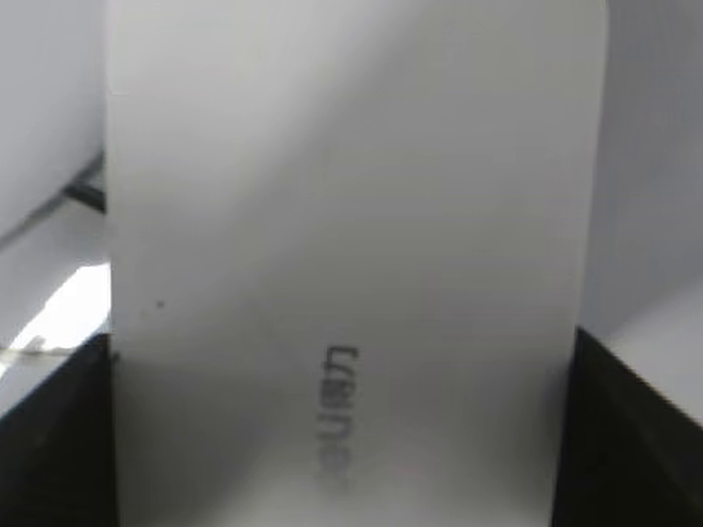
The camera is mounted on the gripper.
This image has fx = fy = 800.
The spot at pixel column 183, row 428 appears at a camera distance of 4.3 in.
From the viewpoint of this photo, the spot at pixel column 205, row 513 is 4.4 in away.
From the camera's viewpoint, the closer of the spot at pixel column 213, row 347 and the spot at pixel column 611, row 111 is the spot at pixel column 213, row 347.
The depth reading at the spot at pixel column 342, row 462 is 4.4 in.
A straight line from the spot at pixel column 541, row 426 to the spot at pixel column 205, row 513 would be 1.9 in long.
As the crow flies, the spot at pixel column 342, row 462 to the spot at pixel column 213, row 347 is 0.9 in.
